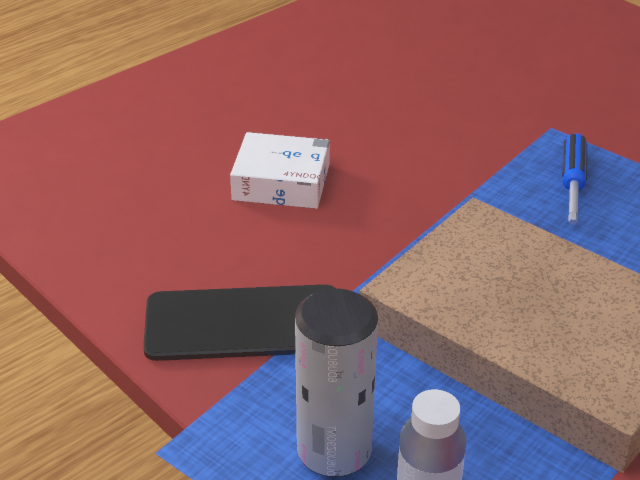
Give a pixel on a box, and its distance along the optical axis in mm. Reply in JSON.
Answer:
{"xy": [280, 170], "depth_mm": 1034}

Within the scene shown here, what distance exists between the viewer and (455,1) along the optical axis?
1354mm

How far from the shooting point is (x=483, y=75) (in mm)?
1222

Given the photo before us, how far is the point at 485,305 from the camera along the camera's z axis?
0.88 meters

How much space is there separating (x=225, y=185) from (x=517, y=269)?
0.30m

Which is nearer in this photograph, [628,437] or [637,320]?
[628,437]

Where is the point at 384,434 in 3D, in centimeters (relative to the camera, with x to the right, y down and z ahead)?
(4.7, 14.0, 82.8)

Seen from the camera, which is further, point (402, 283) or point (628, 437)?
point (402, 283)

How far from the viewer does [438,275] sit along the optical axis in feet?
2.97

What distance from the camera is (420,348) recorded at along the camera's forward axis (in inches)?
34.57

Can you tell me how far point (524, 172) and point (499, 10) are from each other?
32.6cm

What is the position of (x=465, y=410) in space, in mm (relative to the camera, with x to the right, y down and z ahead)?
(107, 126, 846)

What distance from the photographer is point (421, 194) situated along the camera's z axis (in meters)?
1.05

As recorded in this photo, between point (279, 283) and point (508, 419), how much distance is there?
22.9cm

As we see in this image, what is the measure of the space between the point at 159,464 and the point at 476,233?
1097 mm

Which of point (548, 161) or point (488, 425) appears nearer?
point (488, 425)

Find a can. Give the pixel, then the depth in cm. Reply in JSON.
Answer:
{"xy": [335, 381], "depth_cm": 73.3}

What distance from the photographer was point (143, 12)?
123.39 inches

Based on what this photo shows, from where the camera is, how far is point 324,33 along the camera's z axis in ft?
4.24
